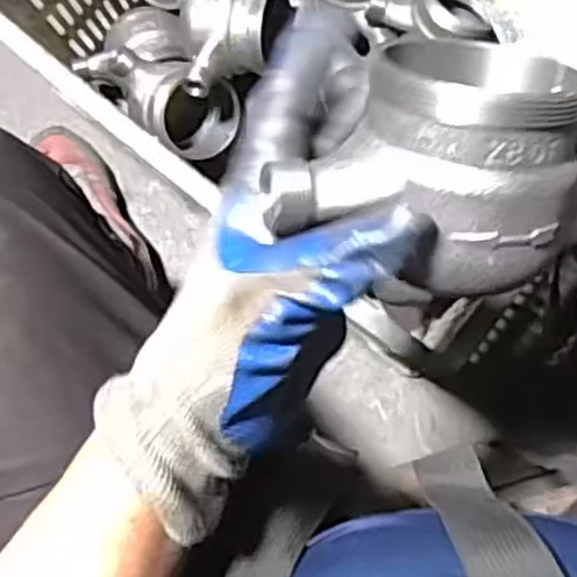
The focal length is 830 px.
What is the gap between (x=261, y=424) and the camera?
0.318m

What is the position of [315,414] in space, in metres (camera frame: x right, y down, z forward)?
(0.026, 0.115, 0.791)

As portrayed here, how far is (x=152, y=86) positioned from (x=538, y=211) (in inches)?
19.80

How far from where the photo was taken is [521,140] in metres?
0.261

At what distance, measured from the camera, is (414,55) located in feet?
0.986

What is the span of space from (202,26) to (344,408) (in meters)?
0.369

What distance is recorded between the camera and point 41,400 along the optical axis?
1.214ft

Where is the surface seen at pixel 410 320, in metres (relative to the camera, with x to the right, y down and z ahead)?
(0.109, 0.027, 0.747)

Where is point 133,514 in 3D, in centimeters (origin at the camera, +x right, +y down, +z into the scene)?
(-5.4, 7.8, 30.3)

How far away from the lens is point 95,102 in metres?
0.555

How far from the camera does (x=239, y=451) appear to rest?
31.8 centimetres

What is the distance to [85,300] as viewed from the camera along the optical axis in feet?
1.281

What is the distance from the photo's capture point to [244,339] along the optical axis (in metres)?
0.281

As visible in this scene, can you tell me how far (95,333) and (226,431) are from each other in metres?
0.109

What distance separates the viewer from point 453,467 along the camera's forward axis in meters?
0.416
